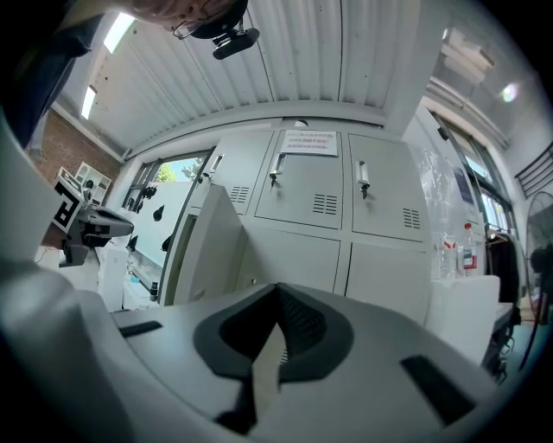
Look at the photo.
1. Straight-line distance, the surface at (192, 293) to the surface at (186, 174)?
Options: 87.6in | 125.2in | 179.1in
87.6in
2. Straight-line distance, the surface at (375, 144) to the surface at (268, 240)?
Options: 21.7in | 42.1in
21.7in
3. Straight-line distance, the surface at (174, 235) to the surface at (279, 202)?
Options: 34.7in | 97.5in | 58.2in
58.2in
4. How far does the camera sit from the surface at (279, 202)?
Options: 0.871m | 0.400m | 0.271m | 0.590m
0.400m
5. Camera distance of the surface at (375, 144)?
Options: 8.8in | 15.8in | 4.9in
15.8in
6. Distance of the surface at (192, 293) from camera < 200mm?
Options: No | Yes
Yes
